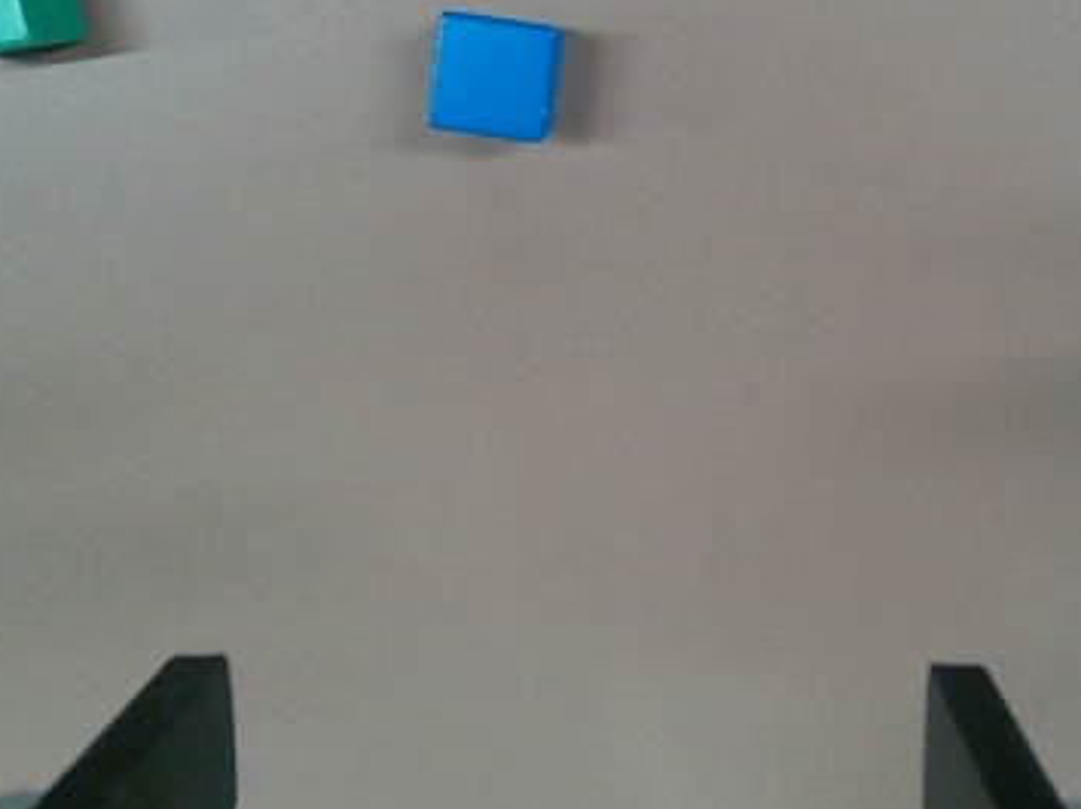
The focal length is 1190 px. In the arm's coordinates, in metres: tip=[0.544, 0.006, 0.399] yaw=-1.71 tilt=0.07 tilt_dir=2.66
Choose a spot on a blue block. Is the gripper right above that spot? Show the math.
Blue block: at (496, 68)
Spot straight below the gripper: (658, 236)
Gap right in the picture ~ -0.067 m
Gap up in the picture ~ 0.081 m
Picture right, in the arm's axes = (cos(yaw), sin(yaw)) = (cos(-1.71), sin(-1.71)) = (-0.139, -0.990)
Picture up, in the arm's axes = (-sin(yaw), cos(yaw)) = (0.990, -0.139)
Move = gap right * picture right + gap up * picture up = -0.067 * (-0.139, -0.990) + 0.081 * (0.990, -0.139) = (0.090, 0.055) m
Target = tip + move = (0.544, 0.006) + (0.090, 0.055) = (0.634, 0.061) m
Distance to move = sqrt(0.090**2 + 0.055**2) = 0.105 m
Lined up (within 0.02 m)? 0.105 >= 0.02, so no
